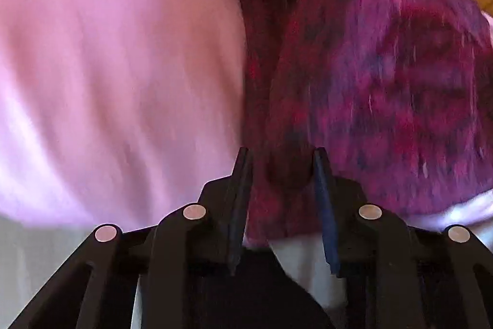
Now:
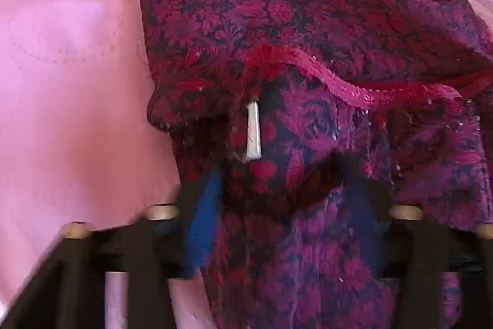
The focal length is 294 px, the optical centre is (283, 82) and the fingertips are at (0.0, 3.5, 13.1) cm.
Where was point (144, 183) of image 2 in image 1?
[210, 7]
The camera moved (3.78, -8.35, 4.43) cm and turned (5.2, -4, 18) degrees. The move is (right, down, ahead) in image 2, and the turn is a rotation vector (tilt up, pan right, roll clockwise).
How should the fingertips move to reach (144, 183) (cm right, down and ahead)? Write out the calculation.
Match in image 1: (210, 7)
Lens distortion: too large to triangulate
Depth: about 15.8 cm
Right of the camera: about -8.5 cm
Down from the camera: about 6.2 cm
From the fingertips = (right, down, depth) - fingertips = (-8.5, 6.2, 15.8) - (0.0, 3.5, 13.1) = (-8.5, 2.7, 2.7) cm
Between the fingers? no
